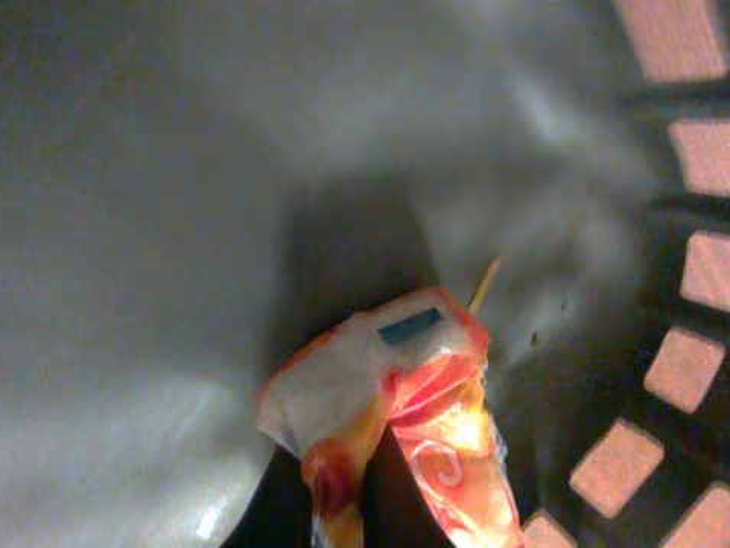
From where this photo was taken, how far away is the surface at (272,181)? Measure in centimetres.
8.4 centimetres.
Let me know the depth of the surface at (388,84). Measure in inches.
3.4 inches.
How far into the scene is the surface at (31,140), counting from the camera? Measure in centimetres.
6.7 centimetres.
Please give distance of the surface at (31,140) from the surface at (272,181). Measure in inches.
1.4 inches.
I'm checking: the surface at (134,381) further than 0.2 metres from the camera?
Nope.
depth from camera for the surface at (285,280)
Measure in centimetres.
9.2 centimetres.
